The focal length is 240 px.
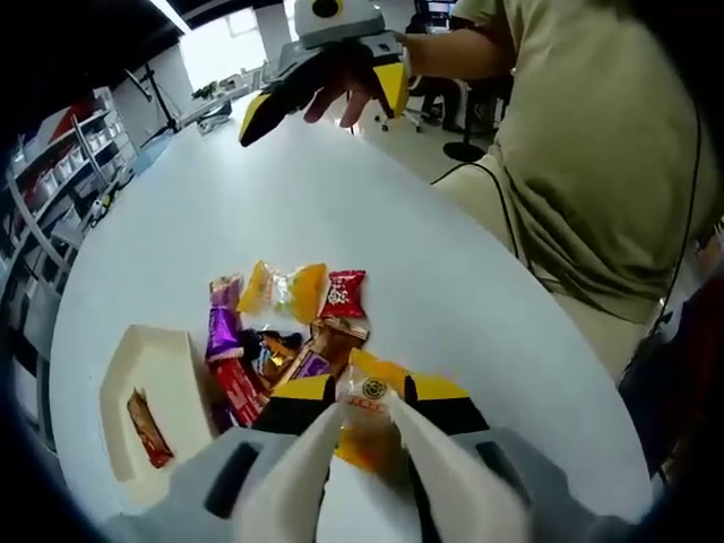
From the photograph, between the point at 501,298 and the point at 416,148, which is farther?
the point at 416,148

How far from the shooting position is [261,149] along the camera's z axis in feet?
1.282

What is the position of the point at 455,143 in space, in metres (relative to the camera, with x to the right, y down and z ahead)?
(0.742, -1.078, 1.703)

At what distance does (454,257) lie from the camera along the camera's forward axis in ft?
0.648

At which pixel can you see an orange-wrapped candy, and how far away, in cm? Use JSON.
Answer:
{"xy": [364, 421], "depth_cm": 12.0}

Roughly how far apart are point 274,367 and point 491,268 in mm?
188

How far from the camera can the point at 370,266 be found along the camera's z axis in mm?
202

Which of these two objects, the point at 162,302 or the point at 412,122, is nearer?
the point at 162,302

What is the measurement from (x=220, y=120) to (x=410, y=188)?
2.931ft

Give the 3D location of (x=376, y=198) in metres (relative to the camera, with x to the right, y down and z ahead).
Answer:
(0.010, -0.079, 0.252)

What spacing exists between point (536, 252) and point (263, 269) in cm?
33.3

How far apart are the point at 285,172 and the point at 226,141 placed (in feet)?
1.216

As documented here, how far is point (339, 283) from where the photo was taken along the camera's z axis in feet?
0.593

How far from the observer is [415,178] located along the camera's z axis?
269 millimetres

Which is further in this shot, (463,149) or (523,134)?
(463,149)

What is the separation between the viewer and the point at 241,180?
0.329 meters

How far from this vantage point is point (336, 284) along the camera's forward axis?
0.181 m

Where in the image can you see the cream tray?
(136, 373)

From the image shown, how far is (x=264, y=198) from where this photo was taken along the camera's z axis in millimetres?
284
